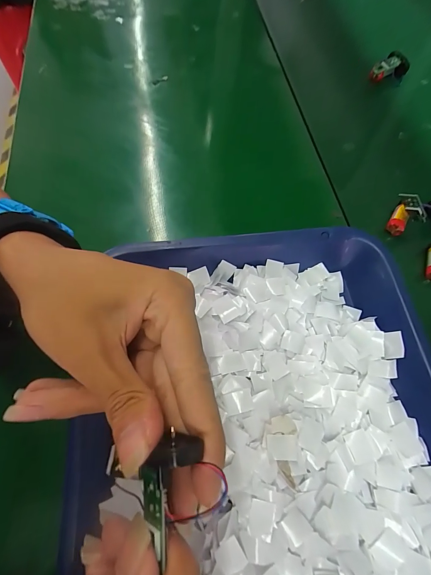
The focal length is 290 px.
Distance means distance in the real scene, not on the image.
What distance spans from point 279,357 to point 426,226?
21.1 cm

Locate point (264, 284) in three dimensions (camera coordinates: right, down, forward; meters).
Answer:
(0.040, -0.003, 0.243)

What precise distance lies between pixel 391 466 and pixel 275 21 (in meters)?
0.749

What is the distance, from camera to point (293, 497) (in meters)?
0.188

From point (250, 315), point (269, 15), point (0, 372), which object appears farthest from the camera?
point (269, 15)

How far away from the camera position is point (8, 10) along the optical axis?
0.911 m

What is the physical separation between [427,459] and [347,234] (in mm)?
170

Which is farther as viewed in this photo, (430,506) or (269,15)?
(269,15)

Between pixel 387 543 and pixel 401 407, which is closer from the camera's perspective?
pixel 387 543

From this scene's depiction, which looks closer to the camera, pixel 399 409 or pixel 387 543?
pixel 387 543

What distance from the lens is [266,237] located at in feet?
0.821

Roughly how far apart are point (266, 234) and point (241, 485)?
184mm

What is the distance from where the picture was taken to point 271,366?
8.76 inches

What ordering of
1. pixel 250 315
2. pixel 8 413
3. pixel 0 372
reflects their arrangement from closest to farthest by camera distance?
pixel 8 413, pixel 0 372, pixel 250 315

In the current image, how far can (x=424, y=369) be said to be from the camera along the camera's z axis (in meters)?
0.204

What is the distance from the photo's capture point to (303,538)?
176 millimetres

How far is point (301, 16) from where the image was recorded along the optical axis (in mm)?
584

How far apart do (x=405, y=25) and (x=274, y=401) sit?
0.844 m

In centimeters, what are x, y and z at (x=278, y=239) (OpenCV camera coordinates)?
(5.4, -4.1, 25.2)

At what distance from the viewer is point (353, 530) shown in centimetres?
18.3

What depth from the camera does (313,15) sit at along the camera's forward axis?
587 millimetres

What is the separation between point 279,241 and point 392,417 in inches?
6.20

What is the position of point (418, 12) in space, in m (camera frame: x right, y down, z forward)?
(0.422, -0.569, 0.607)
